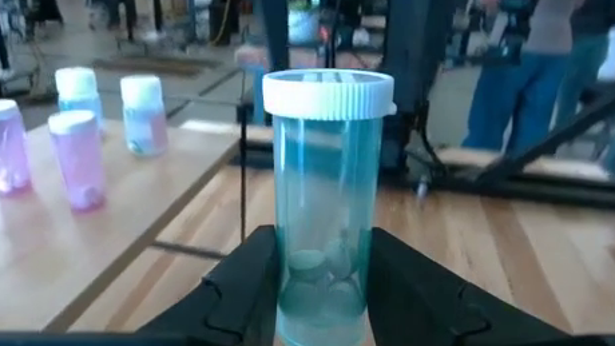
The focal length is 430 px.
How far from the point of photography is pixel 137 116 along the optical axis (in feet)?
1.15

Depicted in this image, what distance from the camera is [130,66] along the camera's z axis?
470.2 centimetres

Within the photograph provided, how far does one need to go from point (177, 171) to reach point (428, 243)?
0.32 metres

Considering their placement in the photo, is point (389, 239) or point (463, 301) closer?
point (463, 301)

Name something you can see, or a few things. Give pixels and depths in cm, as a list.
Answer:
- pale green bottle (324, 209): 9.0 cm

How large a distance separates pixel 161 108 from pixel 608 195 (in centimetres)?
60.6

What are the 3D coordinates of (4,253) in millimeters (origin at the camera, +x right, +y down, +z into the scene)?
(-168, 45, 230)

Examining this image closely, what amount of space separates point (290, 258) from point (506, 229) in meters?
0.53

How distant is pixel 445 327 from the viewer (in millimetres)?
63

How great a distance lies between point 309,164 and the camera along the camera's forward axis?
8.7 centimetres

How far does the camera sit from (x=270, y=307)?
0.269ft

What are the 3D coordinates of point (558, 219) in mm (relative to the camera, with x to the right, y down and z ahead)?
(330, 62, 583)

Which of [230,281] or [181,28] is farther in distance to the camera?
[181,28]

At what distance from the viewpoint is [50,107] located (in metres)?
3.39

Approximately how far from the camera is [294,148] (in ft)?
0.29

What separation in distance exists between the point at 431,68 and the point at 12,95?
417.9 centimetres

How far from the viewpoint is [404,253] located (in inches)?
3.53

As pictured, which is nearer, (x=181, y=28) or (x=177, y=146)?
(x=177, y=146)
